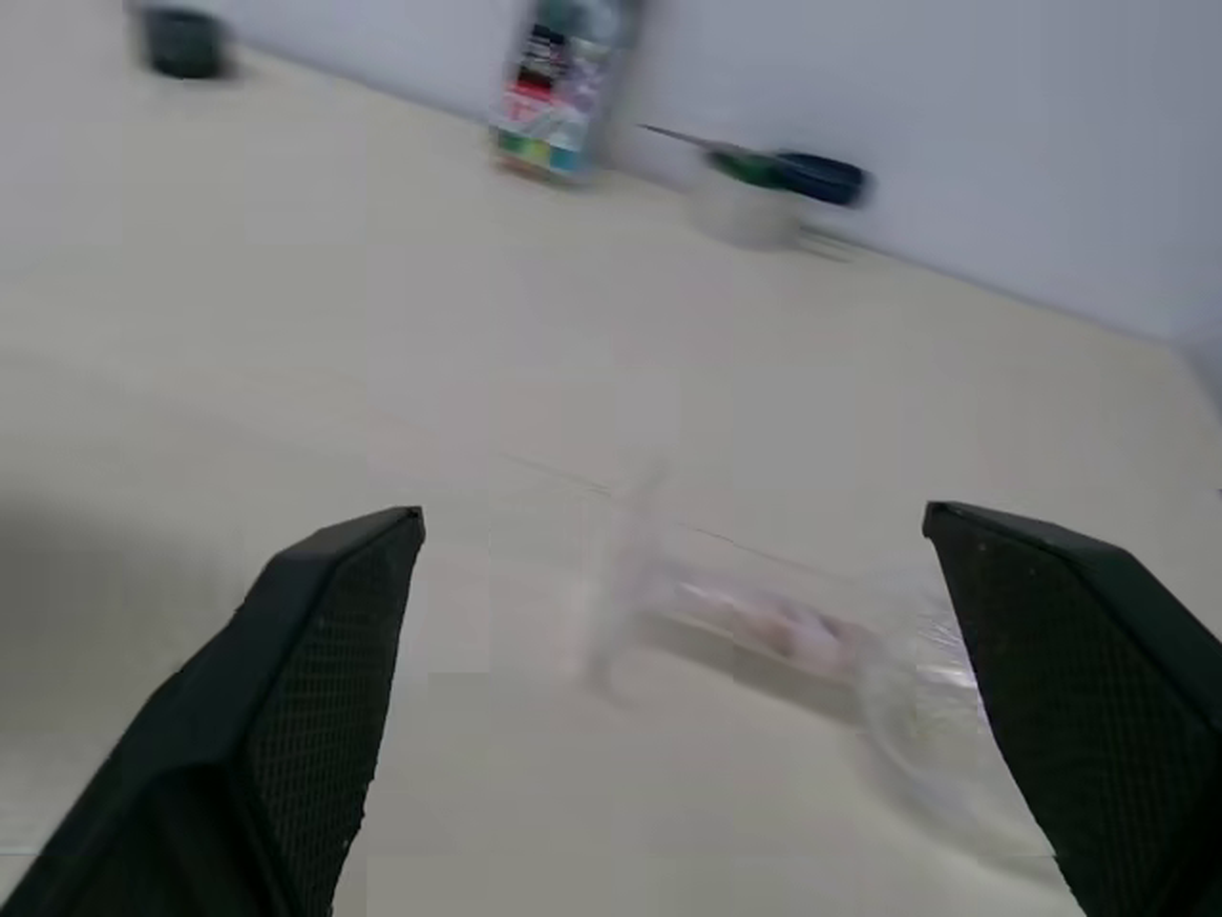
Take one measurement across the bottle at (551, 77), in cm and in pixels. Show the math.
Actual size ~ 7.4 cm
Edge pixels: (510, 65), (607, 95)
Size in the image = sqrt((607 - 510)**2 + (95 - 65)**2) = 102 px
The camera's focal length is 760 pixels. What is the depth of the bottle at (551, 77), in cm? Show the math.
Distance from the camera = focal length * actual size / size in the image = 760 * 7.4 / 102 = 55.1 cm
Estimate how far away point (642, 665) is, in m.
0.25
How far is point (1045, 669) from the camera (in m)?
0.08
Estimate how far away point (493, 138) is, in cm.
55.0
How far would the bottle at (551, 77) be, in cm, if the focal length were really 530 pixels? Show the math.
Distance from the camera = focal length * actual size / size in the image = 530 * 7.4 / 102 = 38.5 cm
